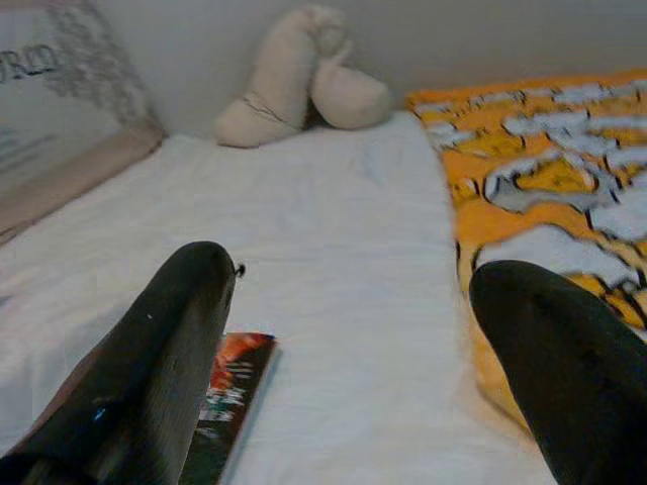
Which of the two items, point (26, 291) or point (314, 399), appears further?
point (26, 291)

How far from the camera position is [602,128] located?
2.351 ft

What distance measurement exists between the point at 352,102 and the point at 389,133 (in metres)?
0.132

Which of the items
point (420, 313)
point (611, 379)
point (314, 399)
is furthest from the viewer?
point (420, 313)

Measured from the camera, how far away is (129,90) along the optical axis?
1.153m

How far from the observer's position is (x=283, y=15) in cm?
100.8

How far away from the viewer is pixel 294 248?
1.771 feet

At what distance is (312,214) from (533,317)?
1.796 feet

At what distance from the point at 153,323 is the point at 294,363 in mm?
302

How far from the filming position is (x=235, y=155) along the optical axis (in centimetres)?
97.3

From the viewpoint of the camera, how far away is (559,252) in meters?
0.422

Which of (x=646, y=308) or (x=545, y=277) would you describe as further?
(x=646, y=308)

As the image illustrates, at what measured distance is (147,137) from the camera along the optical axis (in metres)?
1.170

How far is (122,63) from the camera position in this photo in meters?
1.145

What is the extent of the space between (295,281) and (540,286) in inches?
15.58

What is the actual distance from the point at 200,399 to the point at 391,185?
61.6cm

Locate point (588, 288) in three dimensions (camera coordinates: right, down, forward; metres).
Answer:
(0.239, 0.044, 0.366)

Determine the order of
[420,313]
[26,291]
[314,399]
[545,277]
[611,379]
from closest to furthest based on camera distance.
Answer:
[611,379], [545,277], [314,399], [420,313], [26,291]

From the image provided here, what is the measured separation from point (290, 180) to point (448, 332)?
0.481 meters

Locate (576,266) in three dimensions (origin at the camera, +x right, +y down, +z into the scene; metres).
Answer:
(0.247, 0.026, 0.397)

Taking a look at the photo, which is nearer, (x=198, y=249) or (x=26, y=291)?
(x=198, y=249)

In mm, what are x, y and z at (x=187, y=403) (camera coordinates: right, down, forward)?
(-24, 29, 73)

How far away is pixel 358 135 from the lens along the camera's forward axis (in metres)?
0.937
